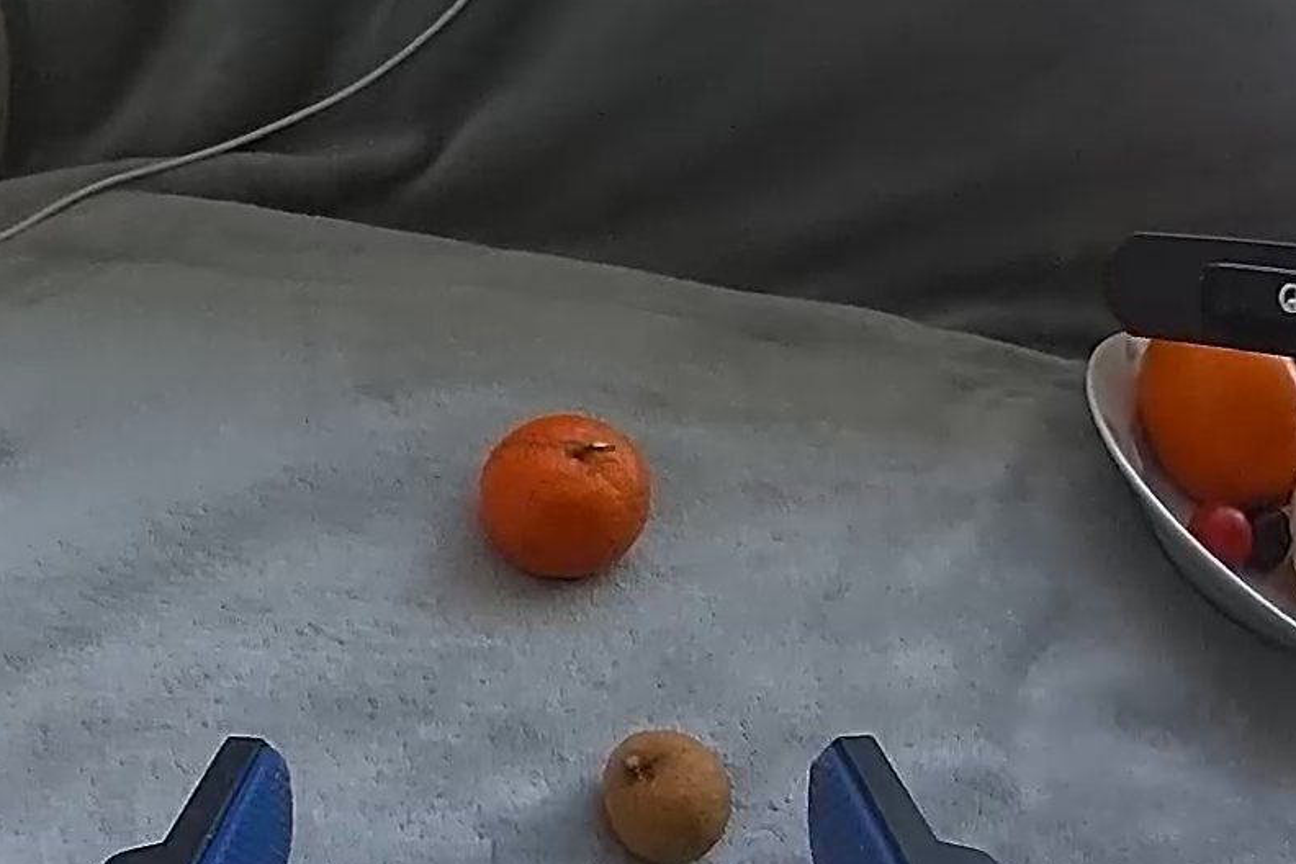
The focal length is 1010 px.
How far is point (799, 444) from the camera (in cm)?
30.0
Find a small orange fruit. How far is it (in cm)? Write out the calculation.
Location: (567, 488)
Edges: (478, 496), (650, 496)
Size in pixels = 650 - 478 = 172 px
Physical size ≈ 4.1 cm
Depth = focal length * physical size / size in pixels = 1010 * 4.1 / 172 = 24.1 cm
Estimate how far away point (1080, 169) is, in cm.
35.9
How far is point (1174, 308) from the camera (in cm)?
14.9
